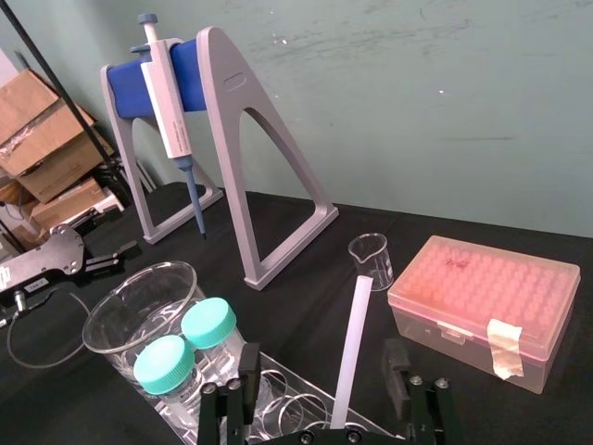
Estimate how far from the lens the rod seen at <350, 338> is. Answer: Approx. 16.4 centimeters.
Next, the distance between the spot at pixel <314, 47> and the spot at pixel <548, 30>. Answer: Approx. 39.7 centimeters.
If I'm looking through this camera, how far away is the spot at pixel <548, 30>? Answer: Approx. 47.8 centimeters.
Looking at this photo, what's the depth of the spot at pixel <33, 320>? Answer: Approx. 55.6 centimeters.
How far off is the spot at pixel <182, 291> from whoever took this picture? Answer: Approx. 32.5 centimeters.
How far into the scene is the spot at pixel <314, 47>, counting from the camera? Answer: Approx. 71.9 centimeters.
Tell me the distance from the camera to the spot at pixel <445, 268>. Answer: Approx. 30.2 centimeters.
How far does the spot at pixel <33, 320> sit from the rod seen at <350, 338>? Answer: Approx. 59.0 centimeters.
